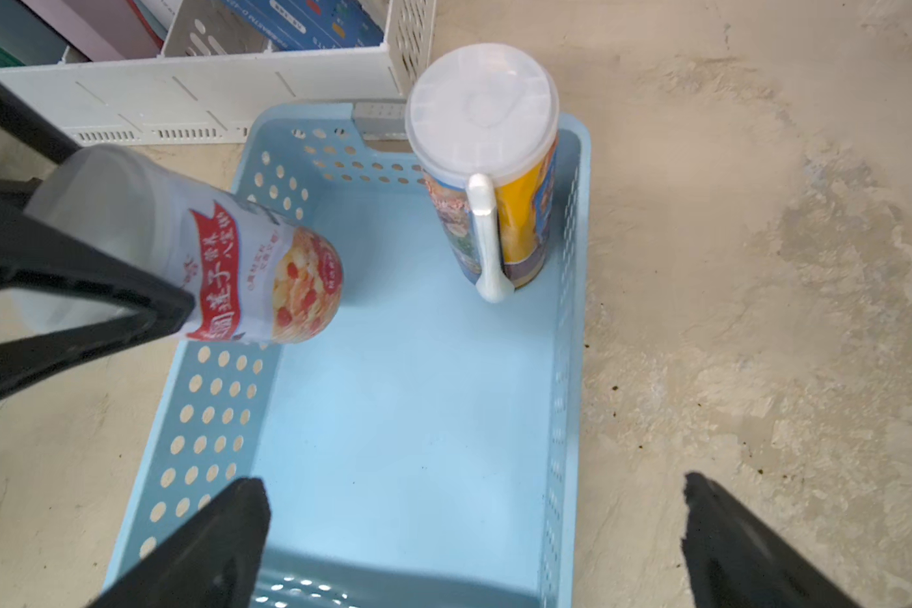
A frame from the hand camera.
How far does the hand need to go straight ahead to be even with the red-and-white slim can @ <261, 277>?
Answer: 110 mm
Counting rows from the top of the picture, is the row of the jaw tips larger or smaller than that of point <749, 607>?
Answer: Smaller
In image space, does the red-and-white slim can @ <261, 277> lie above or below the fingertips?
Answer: Above
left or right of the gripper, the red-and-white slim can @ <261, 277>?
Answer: Left
